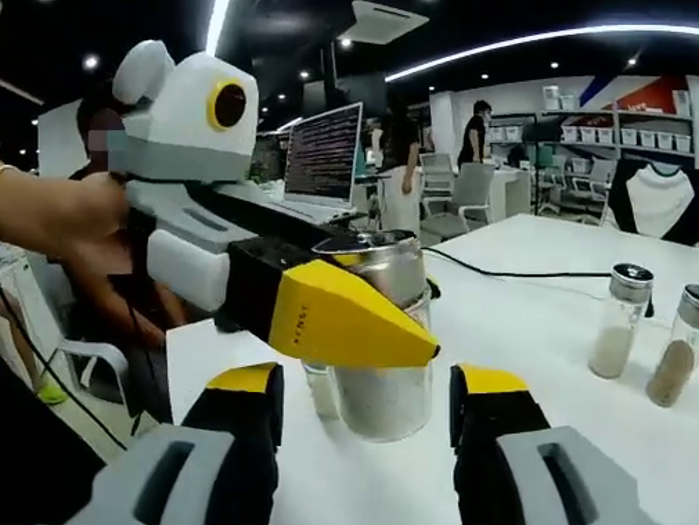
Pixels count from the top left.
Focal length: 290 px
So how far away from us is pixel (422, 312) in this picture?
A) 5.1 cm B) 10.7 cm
B)

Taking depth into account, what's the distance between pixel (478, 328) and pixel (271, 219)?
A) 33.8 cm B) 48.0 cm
A)

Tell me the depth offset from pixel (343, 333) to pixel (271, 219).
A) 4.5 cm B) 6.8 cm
B)

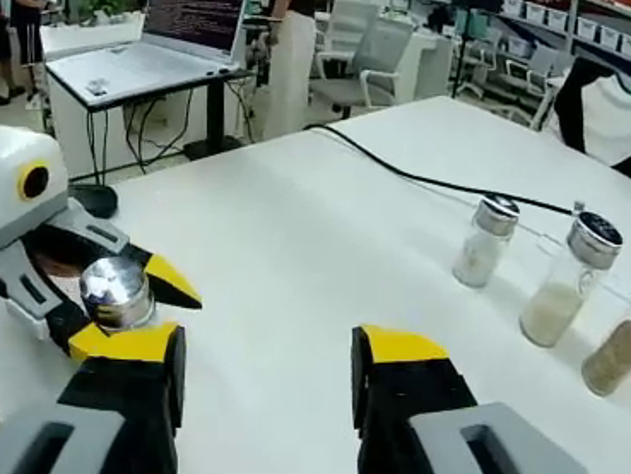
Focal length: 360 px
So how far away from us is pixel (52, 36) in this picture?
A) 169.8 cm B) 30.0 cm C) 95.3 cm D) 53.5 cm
A)

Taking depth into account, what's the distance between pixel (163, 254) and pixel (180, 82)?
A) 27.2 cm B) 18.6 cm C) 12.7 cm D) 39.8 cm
A)

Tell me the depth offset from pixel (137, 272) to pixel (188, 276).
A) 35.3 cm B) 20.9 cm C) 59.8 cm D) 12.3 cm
D)

